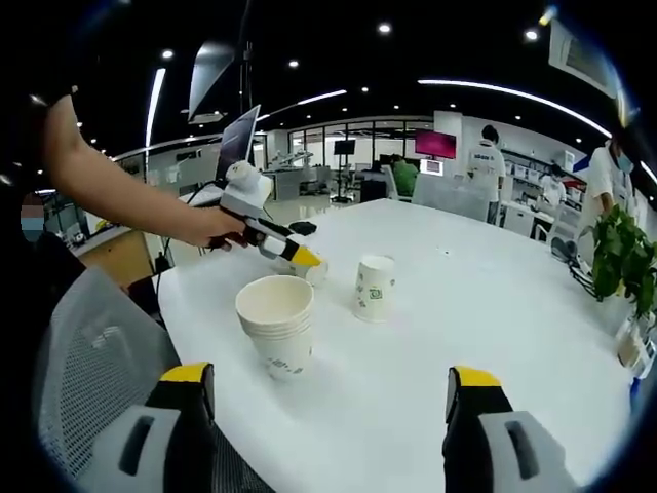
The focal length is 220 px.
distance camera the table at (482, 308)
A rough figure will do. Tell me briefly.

Somewhere near 32 centimetres.

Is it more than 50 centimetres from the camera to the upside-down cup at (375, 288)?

no

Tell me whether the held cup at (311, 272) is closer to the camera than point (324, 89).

yes

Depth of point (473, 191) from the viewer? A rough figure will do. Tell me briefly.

Somewhere near 88 centimetres.

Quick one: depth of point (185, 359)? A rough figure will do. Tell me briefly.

23 centimetres from the camera.

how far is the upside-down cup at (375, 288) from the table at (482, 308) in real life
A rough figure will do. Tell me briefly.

Estimated: 23 centimetres.

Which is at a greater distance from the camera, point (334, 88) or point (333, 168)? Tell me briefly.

Point (333, 168) is the farther one.

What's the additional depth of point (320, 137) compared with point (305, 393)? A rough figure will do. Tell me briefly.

Looks like 490 centimetres.

